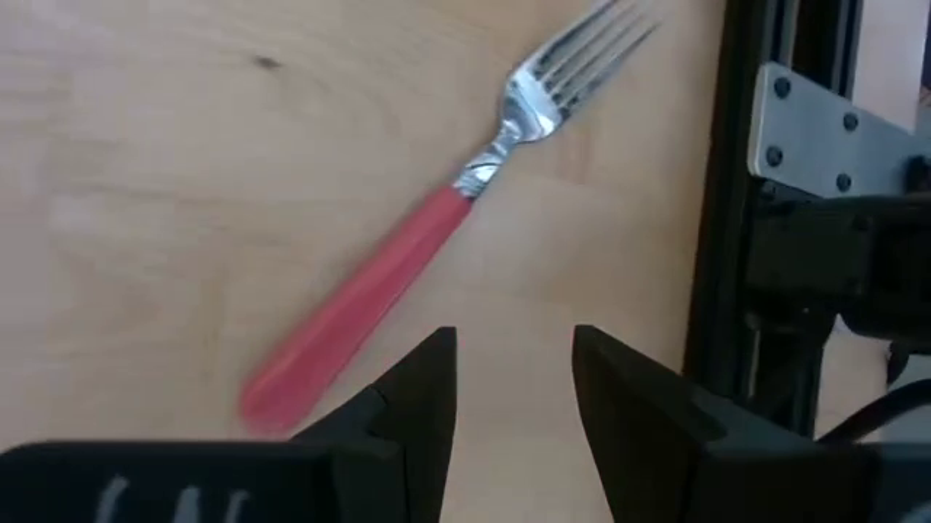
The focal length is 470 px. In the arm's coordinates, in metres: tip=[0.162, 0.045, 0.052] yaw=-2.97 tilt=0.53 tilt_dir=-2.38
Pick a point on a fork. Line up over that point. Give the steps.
Fork: pixel (435, 231)
Spot straight below the gripper: (420, 304)
Error right in the image: about 0.003 m
Error up in the image: about 0.025 m
Image right, in the arm's axes = (cos(yaw), sin(yaw)) = (cos(-2.97), sin(-2.97)) = (-0.985, -0.171)
Image up, in the arm's axes = (-sin(yaw), cos(yaw)) = (0.171, -0.985)
Move = error right * image right + error up * image up = 0.003 * (-0.985, -0.171) + 0.025 * (0.171, -0.985) = (0.001, -0.025) m
New position = tip + move = (0.162, 0.045) + (0.001, -0.025) = (0.163, 0.020) m
Distance to move = sqrt(0.001^2 + (-0.025)^2) = 0.025 m
Lined up to begin with (within 0.02 m)? 0.025 >= 0.02, so no
